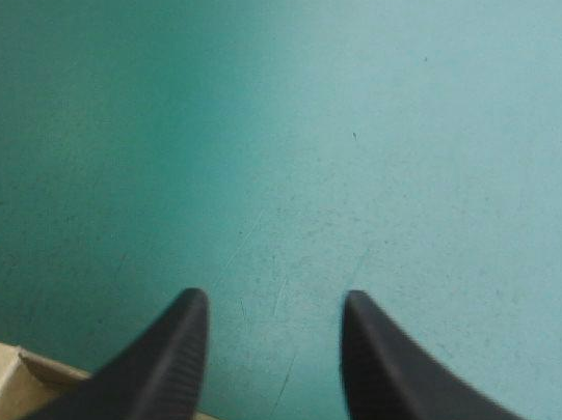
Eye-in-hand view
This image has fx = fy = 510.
- I need the actual distance from the surface at (259, 198) to the surface at (81, 24), not the on-screen one. Report lengths in inches.
- ~9.6 in
- Can you tell how far the surface at (505, 146) is from the camera? Report lengths in inches.
- Depth: 15.6 in.
- between the surface at (434, 415) and the surface at (179, 33) which is further from camera
- The surface at (179, 33) is deeper.
- which is deeper the surface at (81, 24) or the surface at (330, 152)
- The surface at (81, 24) lies farther out.
